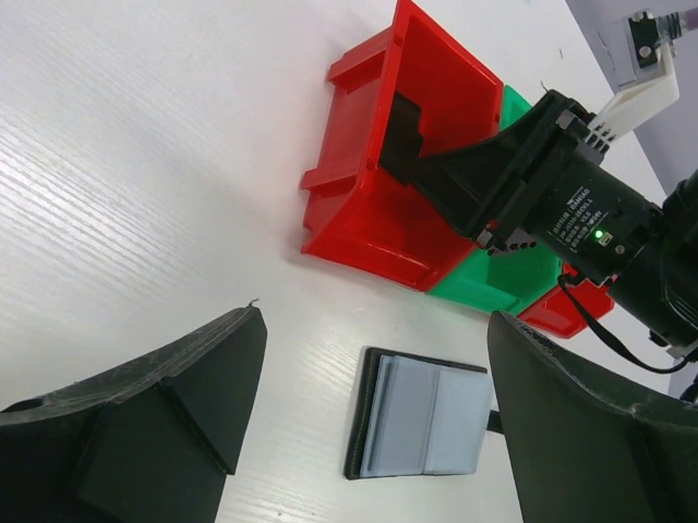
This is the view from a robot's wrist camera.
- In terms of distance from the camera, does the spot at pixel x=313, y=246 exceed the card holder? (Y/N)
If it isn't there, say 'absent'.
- N.
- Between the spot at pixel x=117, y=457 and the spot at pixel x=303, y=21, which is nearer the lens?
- The spot at pixel x=117, y=457.
